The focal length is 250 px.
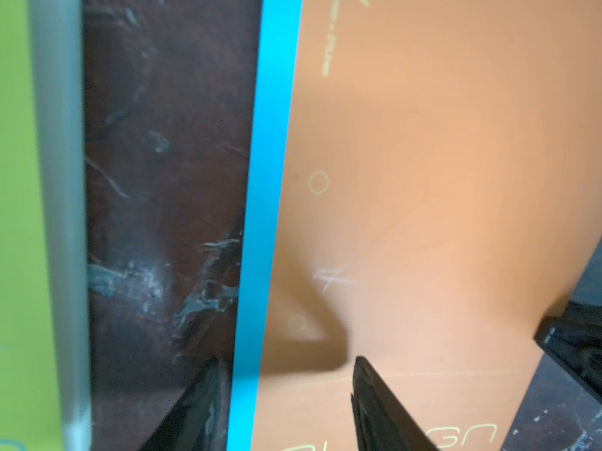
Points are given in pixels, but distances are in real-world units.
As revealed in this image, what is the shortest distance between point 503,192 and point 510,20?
5.2 centimetres

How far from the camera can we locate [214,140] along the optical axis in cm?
7.3

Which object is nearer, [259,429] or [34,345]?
[34,345]

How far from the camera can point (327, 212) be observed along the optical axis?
0.09 meters

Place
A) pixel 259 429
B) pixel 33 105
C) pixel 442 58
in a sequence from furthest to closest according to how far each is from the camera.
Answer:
pixel 259 429 > pixel 442 58 > pixel 33 105

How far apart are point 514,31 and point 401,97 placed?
0.133 feet

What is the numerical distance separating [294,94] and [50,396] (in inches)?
4.65

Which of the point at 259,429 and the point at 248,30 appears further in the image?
the point at 259,429

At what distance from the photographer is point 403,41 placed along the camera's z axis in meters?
0.08

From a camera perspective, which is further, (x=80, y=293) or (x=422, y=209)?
(x=422, y=209)

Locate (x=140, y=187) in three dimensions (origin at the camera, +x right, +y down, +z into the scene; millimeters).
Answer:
(-47, -10, 71)

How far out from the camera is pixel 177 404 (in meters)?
0.07

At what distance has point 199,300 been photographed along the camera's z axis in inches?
3.35

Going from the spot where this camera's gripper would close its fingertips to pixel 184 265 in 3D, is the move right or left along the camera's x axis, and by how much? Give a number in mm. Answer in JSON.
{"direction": "left", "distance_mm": 32}

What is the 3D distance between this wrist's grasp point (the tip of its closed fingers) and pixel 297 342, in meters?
0.009

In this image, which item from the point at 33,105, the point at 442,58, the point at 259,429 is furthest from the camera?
the point at 259,429

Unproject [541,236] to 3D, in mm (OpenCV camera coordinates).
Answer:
(99, 4, 111)

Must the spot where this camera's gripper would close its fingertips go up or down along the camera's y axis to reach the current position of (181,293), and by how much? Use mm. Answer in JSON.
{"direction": "up", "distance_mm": 29}

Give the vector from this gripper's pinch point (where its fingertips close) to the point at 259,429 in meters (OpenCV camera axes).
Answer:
(-0.012, 0.031, 0.011)

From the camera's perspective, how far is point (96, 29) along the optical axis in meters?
0.06

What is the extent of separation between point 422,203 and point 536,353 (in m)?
0.11

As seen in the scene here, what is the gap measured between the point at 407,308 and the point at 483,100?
0.07 metres

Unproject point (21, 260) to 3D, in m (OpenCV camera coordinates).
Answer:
(-0.078, 0.009, 0.065)

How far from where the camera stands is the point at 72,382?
7.8cm

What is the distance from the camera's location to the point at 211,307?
8.7 centimetres

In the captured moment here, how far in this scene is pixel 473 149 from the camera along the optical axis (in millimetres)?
91

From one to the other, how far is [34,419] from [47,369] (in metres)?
0.02
